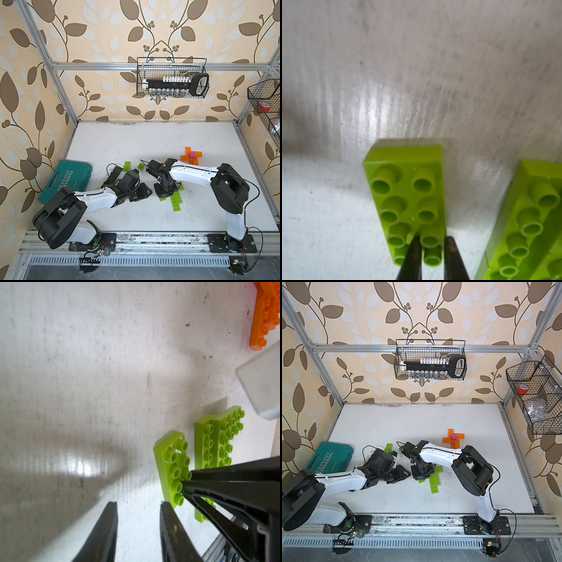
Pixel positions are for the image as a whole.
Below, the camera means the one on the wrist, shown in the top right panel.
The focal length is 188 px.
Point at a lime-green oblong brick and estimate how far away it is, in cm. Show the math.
Pixel: (406, 187)
Endpoints: (376, 208), (444, 205)
Size in pixels = √((444 - 376)² + (208 - 205)²) = 68 px
True size ≈ 3.1 cm
Depth = focal length × true size / size in pixels = 188 × 3.1 / 68 = 8.6 cm
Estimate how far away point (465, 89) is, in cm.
7.0
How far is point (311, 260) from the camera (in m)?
0.121
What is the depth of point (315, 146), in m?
0.082
